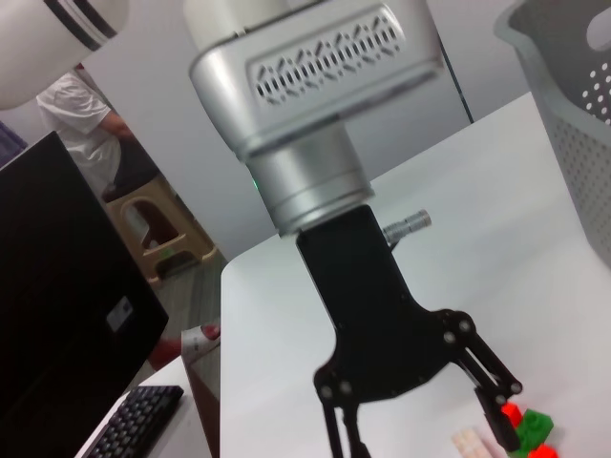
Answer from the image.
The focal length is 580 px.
What's the distance from my viewpoint to the spot at pixel <428, 200> (metres)? No need to be exact. -> 0.63 m
What's the distance from my viewpoint to the spot at pixel <152, 397> (metres)? No need to be exact. -> 0.93 m
What's the distance from my viewpoint to the spot at pixel <137, 228> (metres)? No need to be exact. -> 2.67 m
What's the distance from my viewpoint to the spot at pixel <274, 270> (metres)? No need to be exact. -> 0.68 m
What's the distance from my viewpoint to the spot at pixel <149, 93> (metres)? No need to be exact. -> 0.70 m
What's the distance from my viewpoint to the spot at pixel <356, 137> (metres)? No need to be exact. -> 0.77 m
The spot at pixel <147, 400> — depth (metres)? No need to be exact. -> 0.93 m
